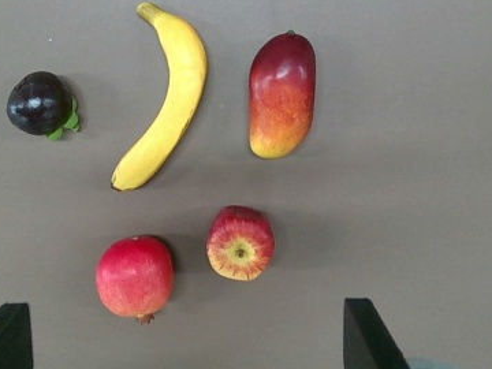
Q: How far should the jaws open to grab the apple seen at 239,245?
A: About 64 millimetres
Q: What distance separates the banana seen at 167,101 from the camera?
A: About 514 millimetres
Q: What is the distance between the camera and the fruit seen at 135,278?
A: About 506 millimetres
